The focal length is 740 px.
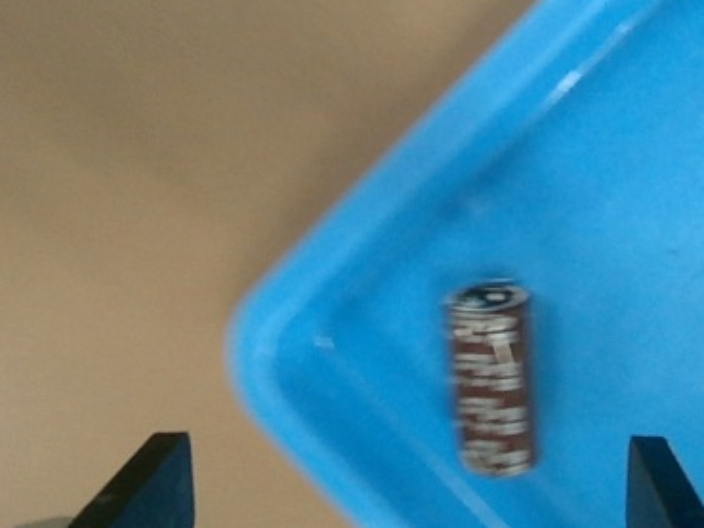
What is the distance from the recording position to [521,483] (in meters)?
0.28

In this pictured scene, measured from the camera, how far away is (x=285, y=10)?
0.868 ft

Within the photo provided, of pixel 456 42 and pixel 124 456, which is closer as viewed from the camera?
pixel 456 42

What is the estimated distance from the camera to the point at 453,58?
24.9 centimetres

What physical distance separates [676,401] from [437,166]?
0.398 ft

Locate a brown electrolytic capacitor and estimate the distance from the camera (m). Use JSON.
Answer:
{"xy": [493, 376], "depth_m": 0.244}

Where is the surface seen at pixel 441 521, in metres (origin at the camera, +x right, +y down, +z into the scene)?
(0.034, 0.095, 0.281)

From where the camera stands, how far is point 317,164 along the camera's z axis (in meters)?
0.28

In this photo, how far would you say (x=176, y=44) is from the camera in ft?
0.93

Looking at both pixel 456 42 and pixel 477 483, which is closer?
pixel 456 42

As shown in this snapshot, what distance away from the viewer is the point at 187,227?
0.998ft

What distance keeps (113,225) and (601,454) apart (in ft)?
0.70

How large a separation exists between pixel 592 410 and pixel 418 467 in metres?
0.07

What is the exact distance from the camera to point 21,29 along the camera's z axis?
303 millimetres

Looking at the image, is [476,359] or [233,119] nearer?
[476,359]

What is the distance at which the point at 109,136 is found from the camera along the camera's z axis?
30.4 cm

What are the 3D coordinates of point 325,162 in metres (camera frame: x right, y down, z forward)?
(-0.009, -0.038, 0.276)

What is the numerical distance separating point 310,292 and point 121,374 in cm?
12.1
